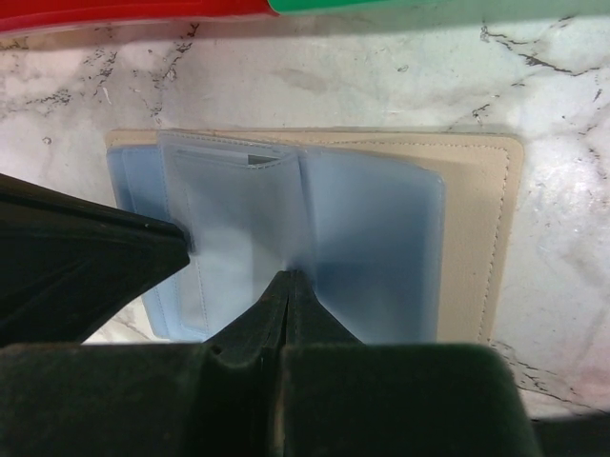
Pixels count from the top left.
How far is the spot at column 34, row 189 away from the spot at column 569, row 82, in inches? 6.1
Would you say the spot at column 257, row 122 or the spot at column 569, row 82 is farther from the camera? spot at column 257, row 122
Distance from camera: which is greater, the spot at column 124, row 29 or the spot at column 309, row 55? spot at column 124, row 29
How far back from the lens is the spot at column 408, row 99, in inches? 4.4
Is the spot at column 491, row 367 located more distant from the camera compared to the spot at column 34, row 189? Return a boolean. False
